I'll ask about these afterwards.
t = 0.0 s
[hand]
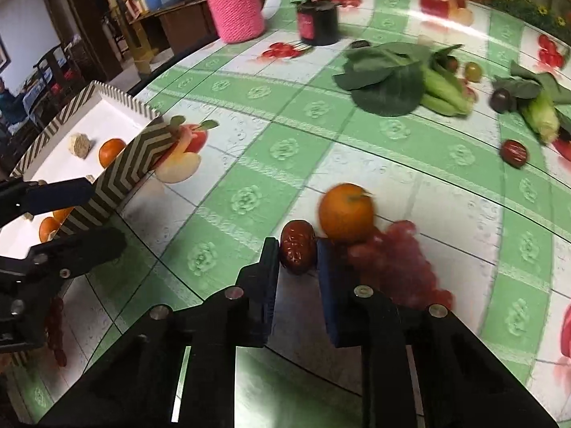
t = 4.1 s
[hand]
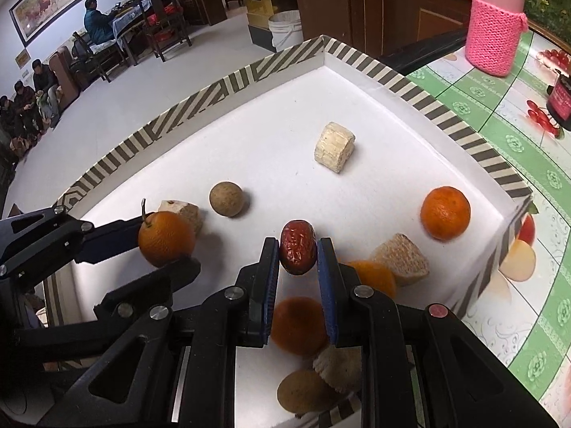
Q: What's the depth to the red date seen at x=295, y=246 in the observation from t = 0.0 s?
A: About 4.6 in.
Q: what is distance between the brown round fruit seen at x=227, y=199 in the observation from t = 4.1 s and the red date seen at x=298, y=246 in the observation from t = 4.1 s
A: That's roughly 2.2 in.
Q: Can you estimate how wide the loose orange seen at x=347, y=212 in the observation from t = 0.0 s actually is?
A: About 1.2 in.
